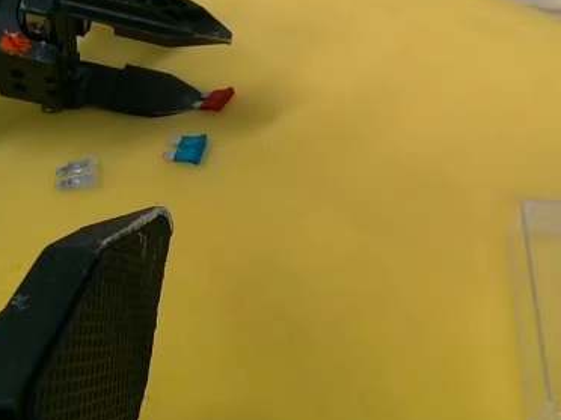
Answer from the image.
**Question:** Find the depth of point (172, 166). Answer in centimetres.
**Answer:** 27.0

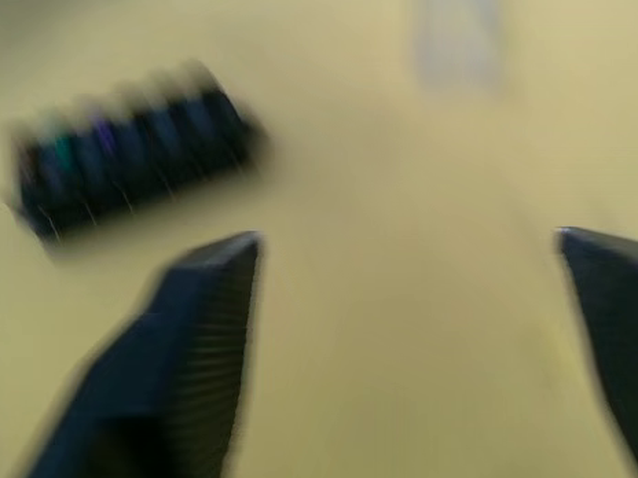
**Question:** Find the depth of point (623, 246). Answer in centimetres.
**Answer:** 8.2

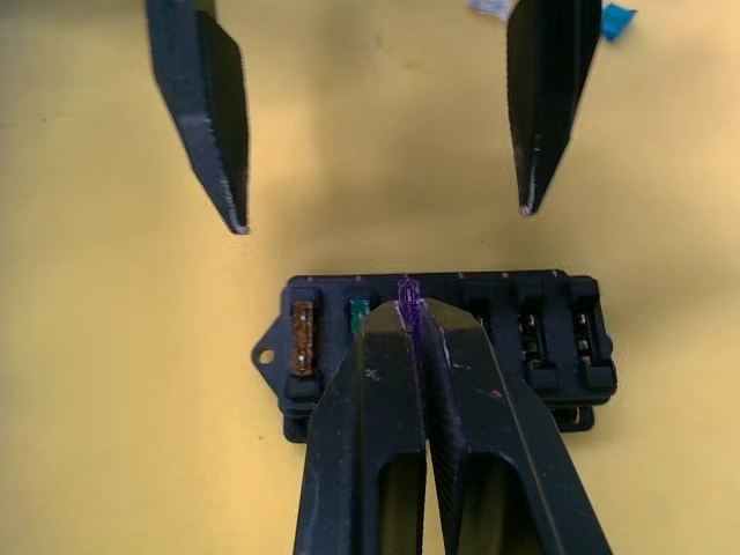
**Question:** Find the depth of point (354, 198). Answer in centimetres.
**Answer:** 15.4

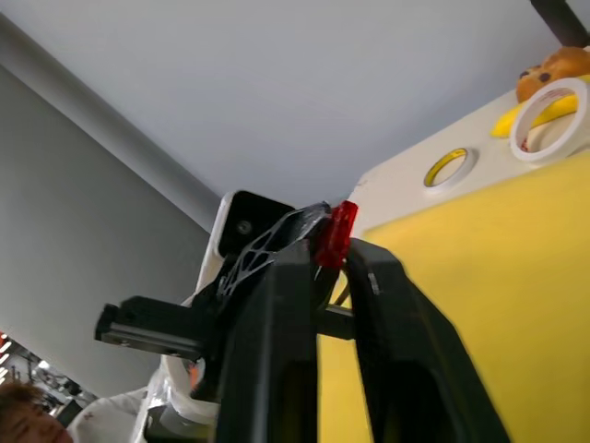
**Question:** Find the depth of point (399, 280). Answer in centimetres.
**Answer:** 7.4

